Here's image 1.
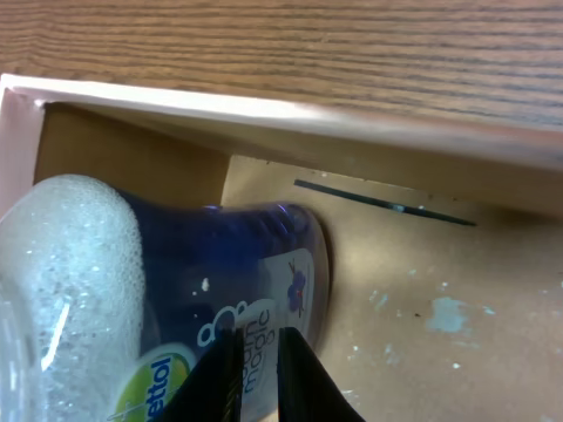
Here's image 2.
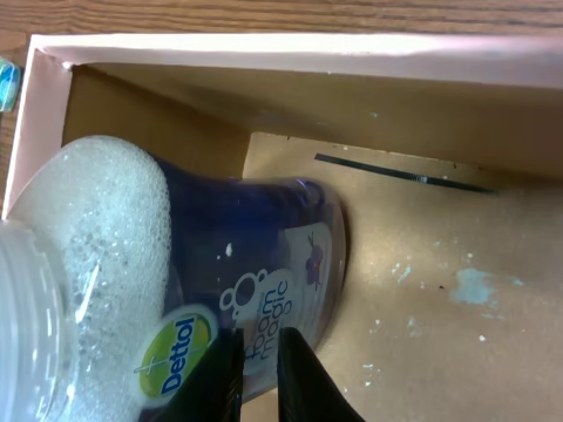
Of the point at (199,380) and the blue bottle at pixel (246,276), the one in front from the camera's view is the point at (199,380).
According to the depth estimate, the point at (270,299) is 11.7cm from the camera.
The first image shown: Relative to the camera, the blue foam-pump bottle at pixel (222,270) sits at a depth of 9.8cm.
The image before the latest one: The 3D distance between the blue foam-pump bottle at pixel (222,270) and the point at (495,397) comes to 10.6cm.
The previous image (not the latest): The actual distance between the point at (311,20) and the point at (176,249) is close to 12.5cm.
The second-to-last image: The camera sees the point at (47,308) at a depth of 6.9cm.
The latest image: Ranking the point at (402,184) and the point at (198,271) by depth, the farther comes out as the point at (402,184).
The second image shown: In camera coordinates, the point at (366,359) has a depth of 15.1cm.
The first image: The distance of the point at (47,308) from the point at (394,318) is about 11.8cm.
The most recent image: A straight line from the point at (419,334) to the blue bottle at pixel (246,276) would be 7.6cm long.
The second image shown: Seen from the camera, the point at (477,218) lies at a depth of 13.7cm.
